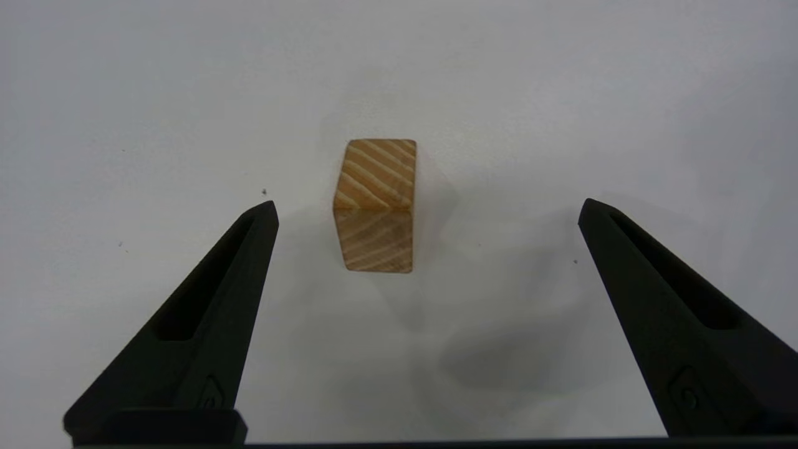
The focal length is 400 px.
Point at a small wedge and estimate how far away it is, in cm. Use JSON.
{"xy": [376, 204], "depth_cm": 12.4}
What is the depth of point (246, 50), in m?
0.147
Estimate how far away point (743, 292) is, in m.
0.140
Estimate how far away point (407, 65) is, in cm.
14.3
